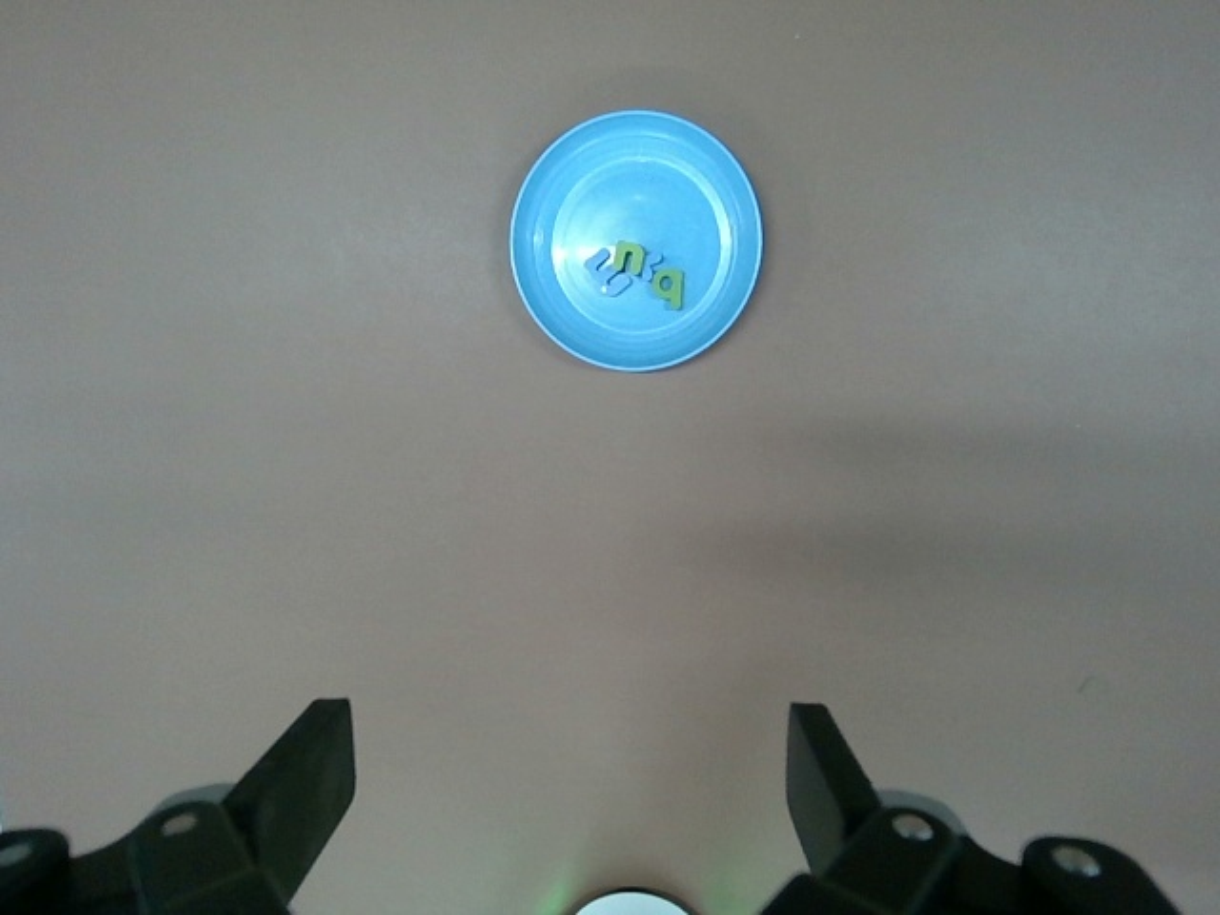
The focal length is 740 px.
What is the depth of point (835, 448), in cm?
62.4
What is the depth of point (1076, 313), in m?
0.593
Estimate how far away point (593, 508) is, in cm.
64.6
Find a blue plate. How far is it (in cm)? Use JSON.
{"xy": [637, 223], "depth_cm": 59.6}
